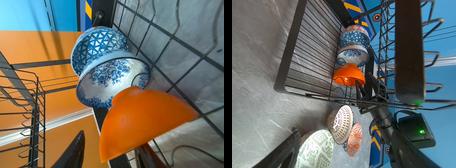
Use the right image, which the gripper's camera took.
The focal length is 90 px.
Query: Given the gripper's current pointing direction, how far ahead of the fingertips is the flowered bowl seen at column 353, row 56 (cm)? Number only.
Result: 32.2
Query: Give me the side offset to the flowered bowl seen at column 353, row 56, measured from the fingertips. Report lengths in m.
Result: 0.034 to the right
